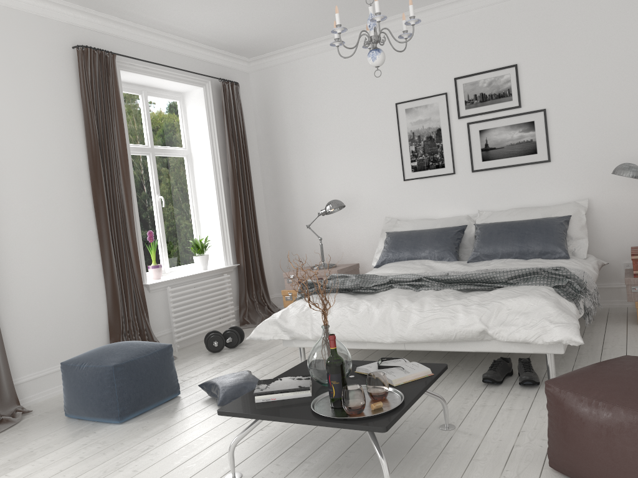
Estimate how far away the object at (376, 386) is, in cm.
235.7
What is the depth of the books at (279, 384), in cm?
259.1
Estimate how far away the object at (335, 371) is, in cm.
232.8
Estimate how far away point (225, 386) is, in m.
3.564
